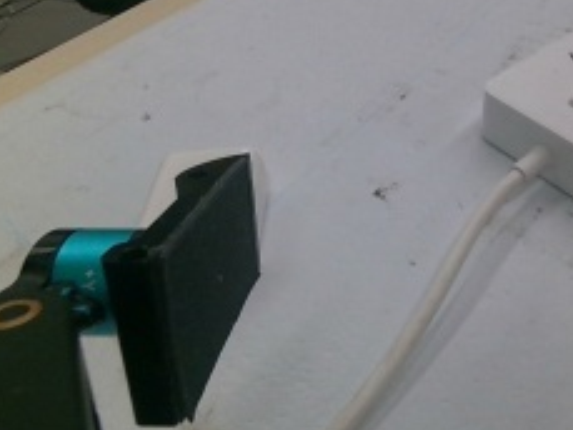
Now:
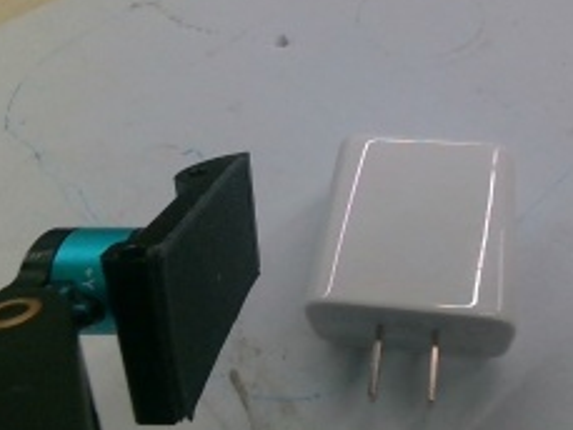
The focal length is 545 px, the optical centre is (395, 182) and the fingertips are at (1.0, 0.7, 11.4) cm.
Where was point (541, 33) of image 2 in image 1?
[313, 90]
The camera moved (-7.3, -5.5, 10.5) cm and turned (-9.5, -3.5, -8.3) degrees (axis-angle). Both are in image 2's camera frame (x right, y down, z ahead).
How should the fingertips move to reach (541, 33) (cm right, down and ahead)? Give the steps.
Match in image 1: (313, 90)
Lens distortion: small
With the camera's turn undone = (313, 90) rotated by (9.5, 3.5, 8.3) degrees = (365, -14)
Shift in x = 365 - 541 = -176 px
Pixels from centre = 365 - 395 = -30 px
Depth = (focal length * move right - pixels from centre * move ahead) / shift = (545 * (-7.3) - (-30) * 10.5) / (-176) = (-3978.5 - (-315)) / (-176) = -3663.5 / (-176) = 20.8 cm
Right of the camera = (x - centre x) * depth / focal length = (541 - 395) * 20.8 / 545 = 5.6 cm
Down from the camera = (y - centre y) * depth / focal length = (33 - 182) * 20.8 / 545 = -5.7 cm
Offset = (right, down, depth) - fingertips = (5.6, -5.7, 20.8) - (1.0, 0.7, 11.4) = (4.6, -6.4, 9.4) cm
If I closed now, would that point be between the fingertips? no
